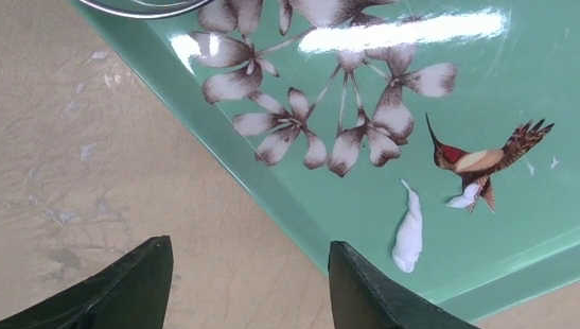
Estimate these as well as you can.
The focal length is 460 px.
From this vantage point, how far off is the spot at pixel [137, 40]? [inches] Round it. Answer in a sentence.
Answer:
The spot at pixel [137, 40] has a depth from the camera of 7 inches.
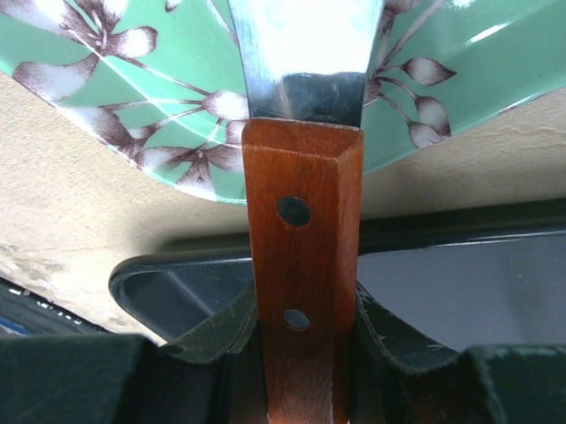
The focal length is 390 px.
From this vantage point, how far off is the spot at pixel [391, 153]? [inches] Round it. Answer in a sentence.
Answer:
The spot at pixel [391, 153] has a depth from the camera of 4 inches.
